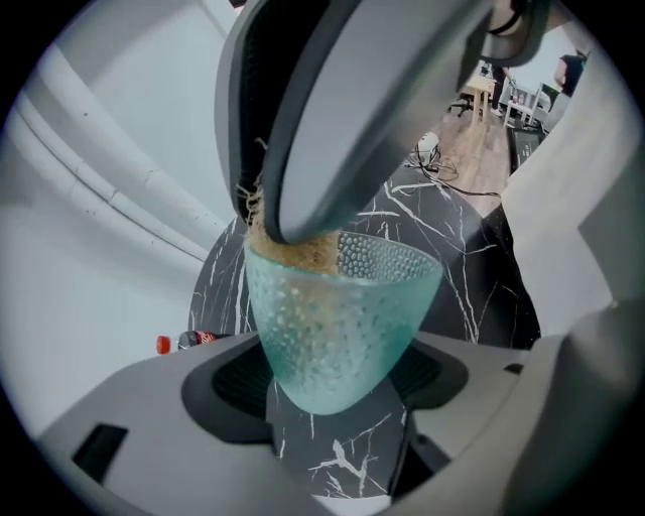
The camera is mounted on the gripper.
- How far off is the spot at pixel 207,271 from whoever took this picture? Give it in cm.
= 42.1
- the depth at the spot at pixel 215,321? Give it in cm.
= 32.2
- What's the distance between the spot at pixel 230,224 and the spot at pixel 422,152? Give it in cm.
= 152.4
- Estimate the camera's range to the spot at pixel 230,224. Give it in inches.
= 19.1
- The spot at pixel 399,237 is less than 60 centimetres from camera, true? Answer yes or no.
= yes
